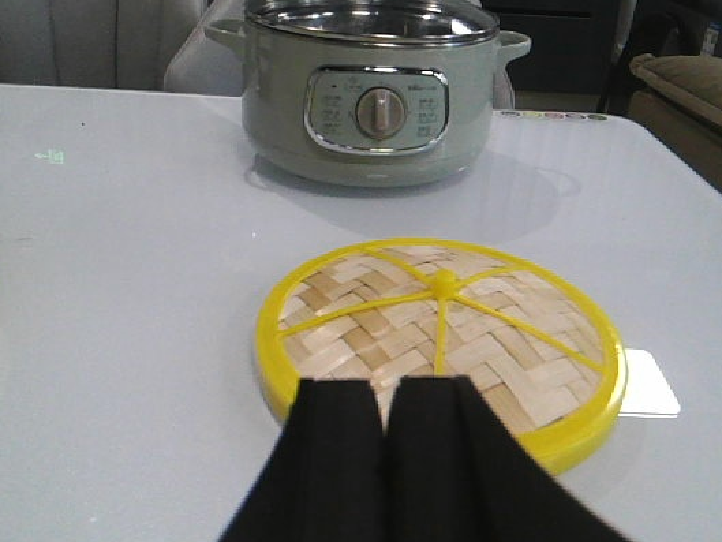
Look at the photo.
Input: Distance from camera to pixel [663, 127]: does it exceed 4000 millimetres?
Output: no
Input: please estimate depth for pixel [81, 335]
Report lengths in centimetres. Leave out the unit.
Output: 41.1
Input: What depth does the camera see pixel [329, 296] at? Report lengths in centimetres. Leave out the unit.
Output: 40.8
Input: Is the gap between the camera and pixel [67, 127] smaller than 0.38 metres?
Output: no
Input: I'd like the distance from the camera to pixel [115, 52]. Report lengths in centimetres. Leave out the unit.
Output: 146.9
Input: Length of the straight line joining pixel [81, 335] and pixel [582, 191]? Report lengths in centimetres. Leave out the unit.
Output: 46.0
